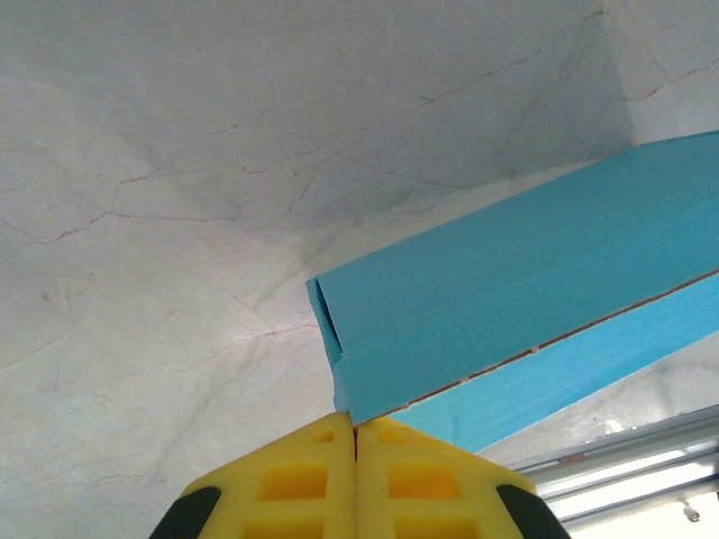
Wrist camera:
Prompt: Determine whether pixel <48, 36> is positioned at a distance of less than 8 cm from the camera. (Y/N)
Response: N.

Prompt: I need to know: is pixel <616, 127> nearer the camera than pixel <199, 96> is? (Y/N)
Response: N.

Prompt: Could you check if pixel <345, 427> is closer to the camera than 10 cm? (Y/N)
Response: Y.

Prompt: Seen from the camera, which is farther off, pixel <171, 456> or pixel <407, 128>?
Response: The farther one is pixel <171, 456>.

